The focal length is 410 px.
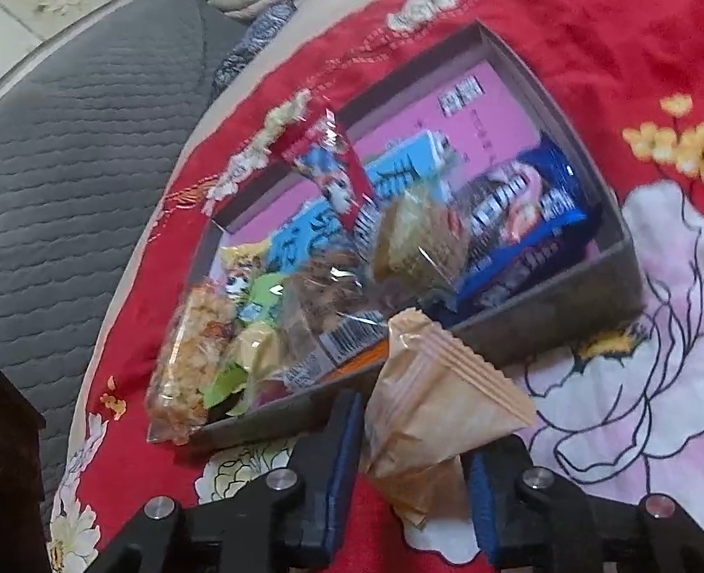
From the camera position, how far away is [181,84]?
1123 mm

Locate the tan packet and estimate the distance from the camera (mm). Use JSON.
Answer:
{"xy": [436, 416], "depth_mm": 87}

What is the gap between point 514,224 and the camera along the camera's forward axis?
0.13 metres

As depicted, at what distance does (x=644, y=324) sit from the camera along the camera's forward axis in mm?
106

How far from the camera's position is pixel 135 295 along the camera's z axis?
0.55 metres

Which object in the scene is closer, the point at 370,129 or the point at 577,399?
the point at 577,399

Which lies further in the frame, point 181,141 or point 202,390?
point 181,141

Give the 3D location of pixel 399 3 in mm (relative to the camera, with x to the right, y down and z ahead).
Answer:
(48, -372, 443)

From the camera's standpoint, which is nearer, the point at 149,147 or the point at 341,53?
the point at 341,53

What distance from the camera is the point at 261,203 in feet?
1.20

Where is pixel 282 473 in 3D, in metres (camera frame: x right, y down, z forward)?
(-0.016, 0.039, 0.080)

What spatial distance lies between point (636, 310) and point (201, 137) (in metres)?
0.90

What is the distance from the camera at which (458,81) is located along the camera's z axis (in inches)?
10.09

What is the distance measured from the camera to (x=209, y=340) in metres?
0.22

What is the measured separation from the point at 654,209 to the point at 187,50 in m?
1.53

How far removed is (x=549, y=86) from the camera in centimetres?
19.1

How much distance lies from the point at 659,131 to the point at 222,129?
2.244 feet

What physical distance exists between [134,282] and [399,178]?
51.5cm
